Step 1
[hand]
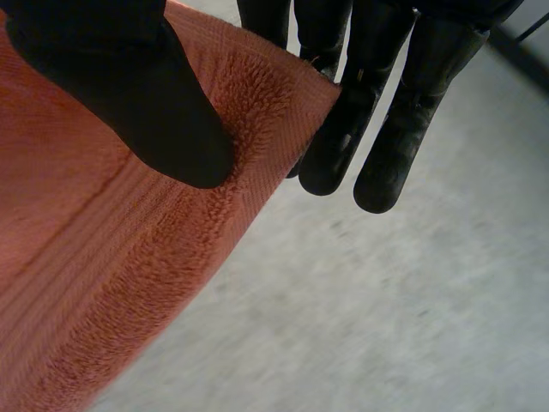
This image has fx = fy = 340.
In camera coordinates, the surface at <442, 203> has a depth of 31 in.
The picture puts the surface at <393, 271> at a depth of 27 in.
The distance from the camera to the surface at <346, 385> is 23 in.
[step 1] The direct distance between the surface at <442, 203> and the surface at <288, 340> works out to 20 in.
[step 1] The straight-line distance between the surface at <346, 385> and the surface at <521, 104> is 40 in.
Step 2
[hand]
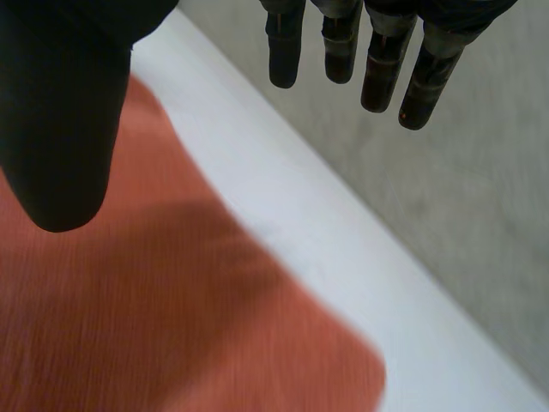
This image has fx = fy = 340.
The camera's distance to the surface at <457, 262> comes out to 24 in.
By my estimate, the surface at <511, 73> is 21 in from the camera.
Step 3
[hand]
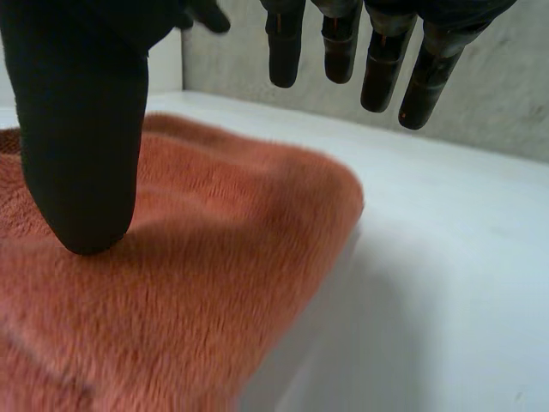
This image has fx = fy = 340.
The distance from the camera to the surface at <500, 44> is 20 in.
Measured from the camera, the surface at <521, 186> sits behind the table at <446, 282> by 8 in.
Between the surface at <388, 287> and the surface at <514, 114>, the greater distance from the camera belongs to the surface at <514, 114>.
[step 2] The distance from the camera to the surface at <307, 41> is 27 in.
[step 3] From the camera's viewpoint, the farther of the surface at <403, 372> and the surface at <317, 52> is the surface at <317, 52>.
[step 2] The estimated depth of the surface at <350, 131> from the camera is 27 in.
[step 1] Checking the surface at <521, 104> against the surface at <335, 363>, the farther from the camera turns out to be the surface at <521, 104>.
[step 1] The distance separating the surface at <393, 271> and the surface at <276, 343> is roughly 11 in.
